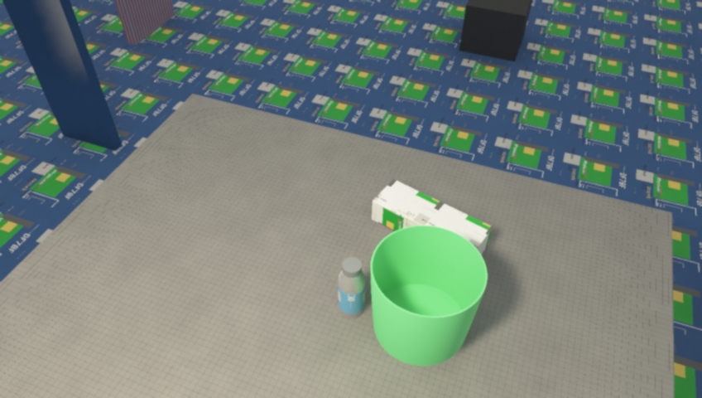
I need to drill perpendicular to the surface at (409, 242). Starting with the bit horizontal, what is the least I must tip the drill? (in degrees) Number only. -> 3
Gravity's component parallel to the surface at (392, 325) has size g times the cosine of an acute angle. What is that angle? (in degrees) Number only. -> 3
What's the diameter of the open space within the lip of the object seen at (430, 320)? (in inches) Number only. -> 6
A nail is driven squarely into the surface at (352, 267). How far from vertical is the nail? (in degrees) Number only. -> 1
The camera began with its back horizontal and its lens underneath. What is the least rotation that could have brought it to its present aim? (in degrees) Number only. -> 45
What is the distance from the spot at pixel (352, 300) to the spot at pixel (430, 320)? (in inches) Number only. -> 6
